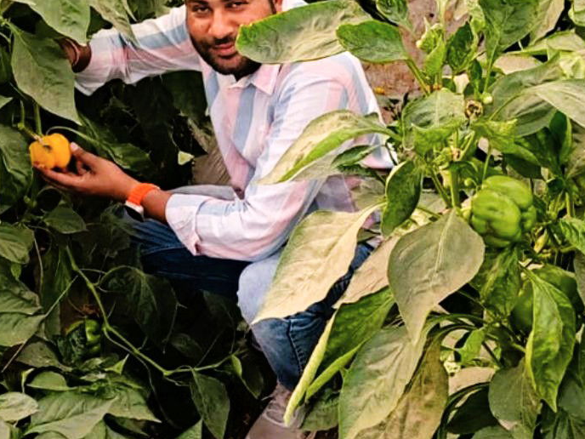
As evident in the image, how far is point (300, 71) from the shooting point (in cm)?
187

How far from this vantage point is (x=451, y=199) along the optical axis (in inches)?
45.2

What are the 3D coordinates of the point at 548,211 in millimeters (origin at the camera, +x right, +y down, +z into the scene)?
(279, -9, 1164)

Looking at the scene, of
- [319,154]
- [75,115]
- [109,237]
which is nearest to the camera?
[319,154]

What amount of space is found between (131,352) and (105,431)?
1.37ft

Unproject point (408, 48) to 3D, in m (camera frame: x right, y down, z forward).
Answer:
(0.40, -0.59, 3.70)

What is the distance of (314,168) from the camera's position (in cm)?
117

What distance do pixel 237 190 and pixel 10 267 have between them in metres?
0.57

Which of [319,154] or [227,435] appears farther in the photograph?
[227,435]

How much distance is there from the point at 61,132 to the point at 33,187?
0.16m

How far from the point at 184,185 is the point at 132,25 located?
460 millimetres

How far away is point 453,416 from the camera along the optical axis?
4.27ft

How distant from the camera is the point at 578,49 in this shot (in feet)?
4.94

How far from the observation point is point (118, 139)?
84.3 inches

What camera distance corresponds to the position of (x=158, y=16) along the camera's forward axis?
216 centimetres

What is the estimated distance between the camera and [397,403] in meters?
1.18

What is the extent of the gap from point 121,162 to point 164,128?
11.5 inches

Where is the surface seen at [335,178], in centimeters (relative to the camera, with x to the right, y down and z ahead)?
(8, -8, 201)

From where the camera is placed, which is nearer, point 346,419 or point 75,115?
point 346,419

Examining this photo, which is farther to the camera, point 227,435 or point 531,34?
point 227,435

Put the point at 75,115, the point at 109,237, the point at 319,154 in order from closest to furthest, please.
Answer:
the point at 319,154 → the point at 75,115 → the point at 109,237

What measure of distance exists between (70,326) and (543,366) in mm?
1160

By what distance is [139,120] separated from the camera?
2.20 meters
